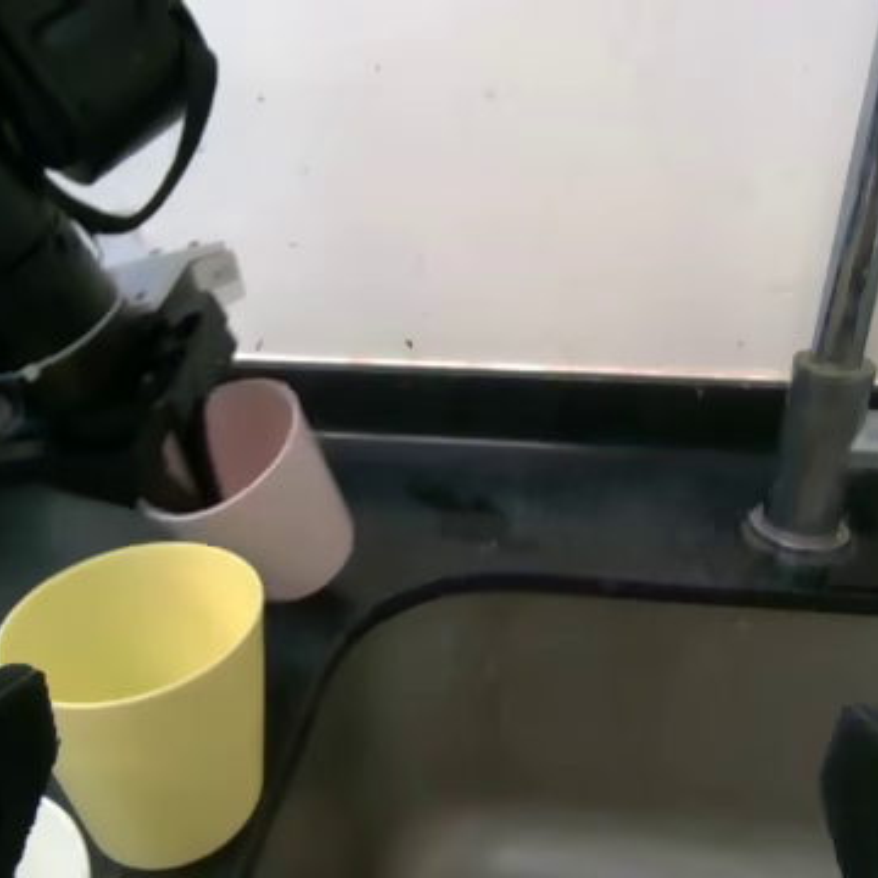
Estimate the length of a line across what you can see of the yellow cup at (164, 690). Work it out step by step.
Real size ≈ 9.9 cm
Edge pixels: (93, 560), (240, 827)
Apparent size = √((240 − 93)² + (827 − 560)²) = 305 px
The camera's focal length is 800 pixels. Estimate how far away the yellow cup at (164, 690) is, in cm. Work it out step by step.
Depth = focal length × real size ÷ apparent size = 800 × 9.9 ÷ 305 = 26.0 cm
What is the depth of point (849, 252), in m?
0.35
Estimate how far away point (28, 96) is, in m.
0.23
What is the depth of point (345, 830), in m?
0.34
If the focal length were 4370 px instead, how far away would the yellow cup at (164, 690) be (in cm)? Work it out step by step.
Depth = focal length × real size ÷ apparent size = 4370 × 9.9 ÷ 305 = 141.8 cm
